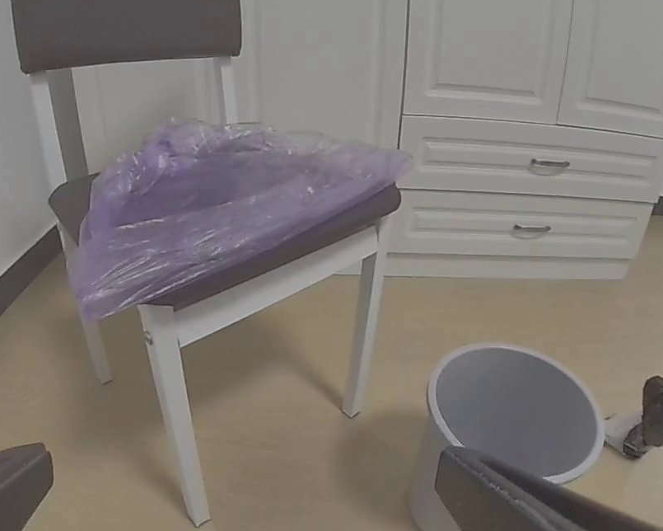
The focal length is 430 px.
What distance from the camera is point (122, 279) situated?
287 millimetres

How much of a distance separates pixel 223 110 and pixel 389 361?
611 mm

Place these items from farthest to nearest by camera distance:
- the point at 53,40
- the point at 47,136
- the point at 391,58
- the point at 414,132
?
1. the point at 414,132
2. the point at 391,58
3. the point at 47,136
4. the point at 53,40

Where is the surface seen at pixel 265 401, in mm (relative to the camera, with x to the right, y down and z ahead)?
(-119, 259, 786)

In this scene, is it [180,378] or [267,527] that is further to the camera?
[267,527]

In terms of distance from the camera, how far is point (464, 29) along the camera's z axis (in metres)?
0.875

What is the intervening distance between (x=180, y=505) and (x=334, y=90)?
877mm

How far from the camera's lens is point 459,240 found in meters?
1.153

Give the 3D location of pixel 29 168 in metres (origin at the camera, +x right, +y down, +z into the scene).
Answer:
(-0.845, -0.274, 0.992)

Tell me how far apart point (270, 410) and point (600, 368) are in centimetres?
75.0

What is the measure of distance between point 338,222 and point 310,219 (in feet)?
0.237

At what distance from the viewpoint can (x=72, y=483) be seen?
0.567m

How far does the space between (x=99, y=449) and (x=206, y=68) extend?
825 millimetres

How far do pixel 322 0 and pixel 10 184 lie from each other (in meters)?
0.915

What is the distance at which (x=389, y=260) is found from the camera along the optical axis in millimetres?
1192

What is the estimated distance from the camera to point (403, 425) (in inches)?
30.19

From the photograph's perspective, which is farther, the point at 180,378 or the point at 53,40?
the point at 53,40

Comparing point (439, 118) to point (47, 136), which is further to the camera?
point (439, 118)

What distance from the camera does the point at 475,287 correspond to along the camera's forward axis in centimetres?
119.1

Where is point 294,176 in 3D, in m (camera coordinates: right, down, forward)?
(-0.040, -0.101, 0.477)

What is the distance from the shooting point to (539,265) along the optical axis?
1215 millimetres

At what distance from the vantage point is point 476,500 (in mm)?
85

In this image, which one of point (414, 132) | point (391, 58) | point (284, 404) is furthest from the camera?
point (414, 132)
